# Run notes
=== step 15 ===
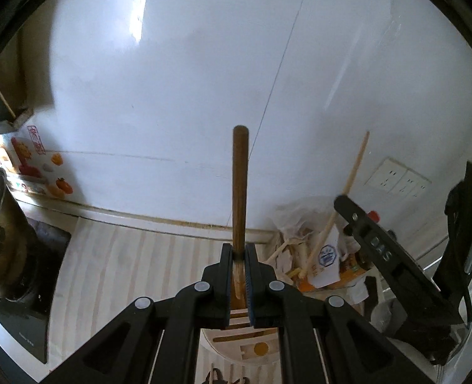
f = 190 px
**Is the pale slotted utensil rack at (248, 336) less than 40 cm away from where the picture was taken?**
Yes.

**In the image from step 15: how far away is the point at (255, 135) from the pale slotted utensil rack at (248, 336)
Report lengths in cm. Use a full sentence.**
The 3D distance between the pale slotted utensil rack at (248, 336) and the point at (255, 135) comes to 27.8 cm.

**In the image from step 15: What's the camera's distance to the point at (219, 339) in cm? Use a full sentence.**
Measured from the camera, the point at (219, 339) is 18.0 cm away.

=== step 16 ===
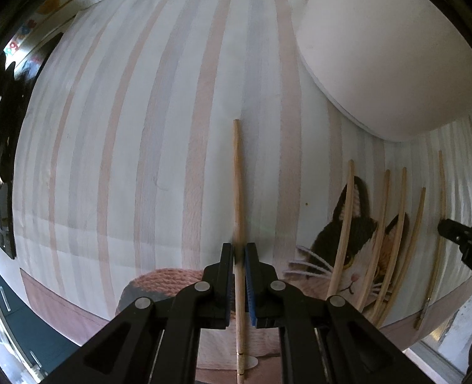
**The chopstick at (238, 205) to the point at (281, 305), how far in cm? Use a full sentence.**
The 3D distance between the chopstick at (238, 205) and the point at (281, 305) comes to 8.2 cm.

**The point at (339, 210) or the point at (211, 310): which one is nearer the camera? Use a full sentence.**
Of the point at (339, 210) and the point at (211, 310), the lower depth value goes to the point at (211, 310).

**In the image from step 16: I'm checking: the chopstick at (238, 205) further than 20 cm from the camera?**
No.

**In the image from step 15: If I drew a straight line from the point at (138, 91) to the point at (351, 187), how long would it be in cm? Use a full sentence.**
The distance separating the point at (138, 91) and the point at (351, 187) is roughly 42.4 cm.

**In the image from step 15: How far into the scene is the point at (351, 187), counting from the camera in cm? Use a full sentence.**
In camera coordinates, the point at (351, 187) has a depth of 35.4 cm.

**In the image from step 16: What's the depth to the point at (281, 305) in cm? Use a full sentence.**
Relative to the camera, the point at (281, 305) sits at a depth of 6.6 cm.

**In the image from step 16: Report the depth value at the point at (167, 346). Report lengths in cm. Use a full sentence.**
Looking through the camera, the point at (167, 346) is about 4.3 cm away.

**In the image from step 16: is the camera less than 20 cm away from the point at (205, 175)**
Yes.

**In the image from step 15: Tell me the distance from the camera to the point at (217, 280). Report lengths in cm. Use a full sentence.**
The camera depth at the point at (217, 280) is 8.3 cm.

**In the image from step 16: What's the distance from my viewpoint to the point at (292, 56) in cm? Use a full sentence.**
Looking through the camera, the point at (292, 56) is about 14.4 cm away.

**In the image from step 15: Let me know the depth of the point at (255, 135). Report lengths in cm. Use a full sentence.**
The distance from the camera to the point at (255, 135) is 28.0 cm.

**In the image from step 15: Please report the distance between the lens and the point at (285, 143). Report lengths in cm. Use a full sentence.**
From where the picture was taken, the point at (285, 143) is about 28.7 cm away.

